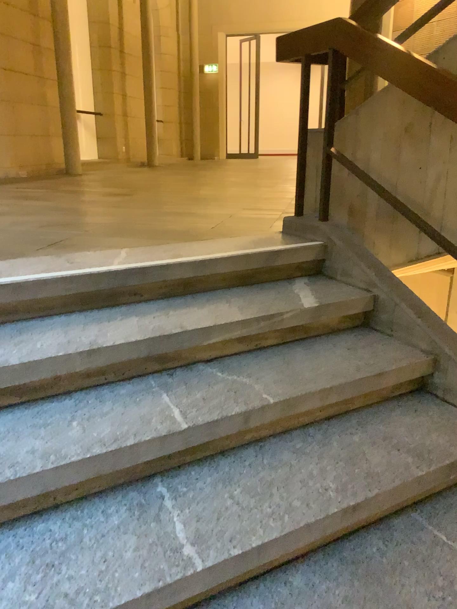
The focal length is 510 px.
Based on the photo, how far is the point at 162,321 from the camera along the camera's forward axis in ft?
5.77

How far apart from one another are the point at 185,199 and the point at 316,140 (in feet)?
4.40

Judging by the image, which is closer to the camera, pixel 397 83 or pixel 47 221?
pixel 397 83

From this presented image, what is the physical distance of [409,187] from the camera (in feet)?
6.94

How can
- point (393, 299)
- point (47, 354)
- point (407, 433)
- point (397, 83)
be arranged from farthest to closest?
point (393, 299) → point (397, 83) → point (407, 433) → point (47, 354)

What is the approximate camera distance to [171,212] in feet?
10.5

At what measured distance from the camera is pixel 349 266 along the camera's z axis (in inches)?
86.4

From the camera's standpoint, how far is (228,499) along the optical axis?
134cm

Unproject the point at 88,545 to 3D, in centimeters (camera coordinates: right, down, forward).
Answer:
(-33, 58, 119)

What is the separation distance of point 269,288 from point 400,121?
2.87 feet

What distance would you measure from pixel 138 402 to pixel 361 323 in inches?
41.9

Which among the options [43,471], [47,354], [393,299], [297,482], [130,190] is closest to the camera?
[43,471]

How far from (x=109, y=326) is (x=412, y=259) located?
129 centimetres

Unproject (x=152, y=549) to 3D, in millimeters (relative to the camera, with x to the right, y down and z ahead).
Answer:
(-174, 582, 1170)

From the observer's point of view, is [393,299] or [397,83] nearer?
[397,83]

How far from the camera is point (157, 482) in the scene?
1.39 metres

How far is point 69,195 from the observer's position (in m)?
3.91

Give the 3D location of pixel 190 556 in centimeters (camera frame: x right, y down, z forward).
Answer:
(-8, 59, 115)

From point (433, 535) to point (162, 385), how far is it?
0.90 m

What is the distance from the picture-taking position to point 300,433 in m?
1.64

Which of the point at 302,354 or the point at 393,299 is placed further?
the point at 393,299

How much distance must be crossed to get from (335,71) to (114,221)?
4.60ft

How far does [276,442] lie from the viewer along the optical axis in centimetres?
159
